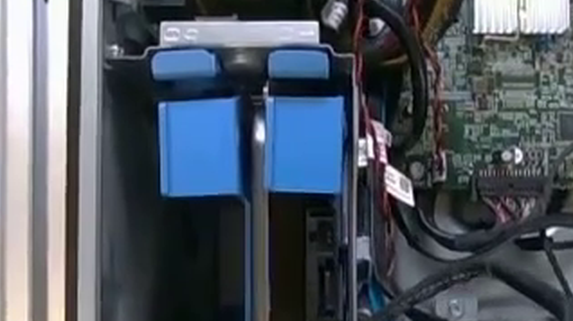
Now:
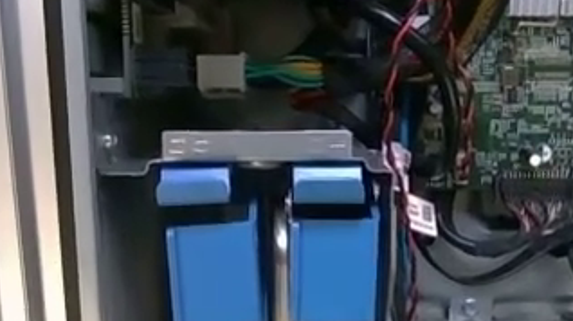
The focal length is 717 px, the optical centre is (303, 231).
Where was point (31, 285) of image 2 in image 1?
[38, 285]
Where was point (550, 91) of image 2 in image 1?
[517, 99]
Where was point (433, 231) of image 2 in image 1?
[411, 205]
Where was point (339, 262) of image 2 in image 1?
[309, 134]
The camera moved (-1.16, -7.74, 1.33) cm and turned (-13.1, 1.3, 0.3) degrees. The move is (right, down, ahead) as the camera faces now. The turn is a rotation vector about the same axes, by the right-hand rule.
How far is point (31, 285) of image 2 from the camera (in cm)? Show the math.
In image 1: (38, 285)
Lens distortion: small
Without the rotation = (38, 285) rotated by (13.1, -1.3, -0.3) degrees = (17, 121)
Disparity in y = 121 - 285 = -164 px
Pixels from centre = 121 - 231 = -110 px
Depth = (focal length · move down - pixels from centre · move ahead) / disparity = (717 · (-7.74) - (-110) · 1.33) / (-164) = (-5549.58 - (-146.3)) / (-164) = -5403.28 / (-164) = 32.9 cm
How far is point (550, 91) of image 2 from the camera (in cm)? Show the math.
In image 1: (517, 99)
Lens distortion: small
Without the rotation = (517, 99) rotated by (13.1, -1.3, -0.3) degrees = (513, -81)
Disparity in y = -81 - 91 = -172 px
Pixels from centre = -81 - 231 = -312 px
Depth = (focal length · move down - pixels from centre · move ahead) / disparity = (717 · (-7.74) - (-312) · 1.33) / (-172) = (-5549.58 - (-414.96)) / (-172) = -5134.62 / (-172) = 29.9 cm
